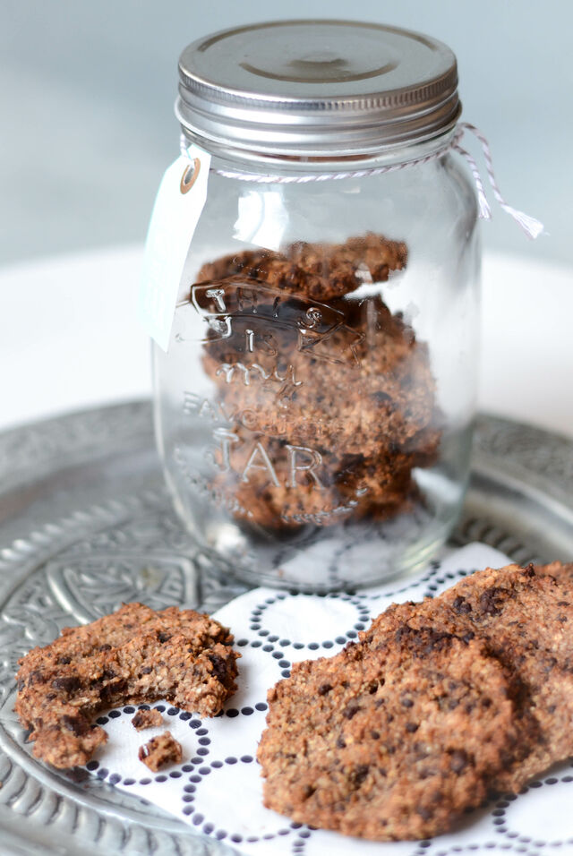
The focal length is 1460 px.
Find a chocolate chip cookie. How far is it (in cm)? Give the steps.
Location: (389, 735)
Opposite edges: (263, 774), (512, 696)
Size in the image = √((512 - 263)² + (774 - 696)²) = 261 px
Actual size ≈ 6.1 cm
Distance = focal length · actual size / size in the image = 1460 · 6.1 / 261 = 34.1 cm
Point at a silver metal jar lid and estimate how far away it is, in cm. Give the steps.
Location: (315, 88)
Opposite edges: (181, 90), (455, 88)
Size in the image = √((455 - 181)² + (90 - 88)²) = 274 px
Actual size ≈ 7.1 cm
Distance = focal length · actual size / size in the image = 1460 · 7.1 / 274 = 37.8 cm
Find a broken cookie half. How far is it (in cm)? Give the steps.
Location: (120, 675)
Opposite edges: (16, 713), (231, 636)
Size in the image = √((231 - 16)² + (713 - 636)²) = 228 px
Actual size ≈ 5.9 cm
Distance = focal length · actual size / size in the image = 1460 · 5.9 / 228 = 37.8 cm
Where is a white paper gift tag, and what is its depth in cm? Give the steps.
Location: (170, 241)
Opposite edges: (150, 336), (193, 144)
Size in the image = √((193 - 150)² + (336 - 144)²) = 197 px
Actual size ≈ 5.3 cm
Distance = focal length · actual size / size in the image = 1460 · 5.3 / 197 = 39.3 cm
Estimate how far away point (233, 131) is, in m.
0.377
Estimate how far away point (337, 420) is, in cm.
39.3
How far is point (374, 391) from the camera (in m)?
0.394
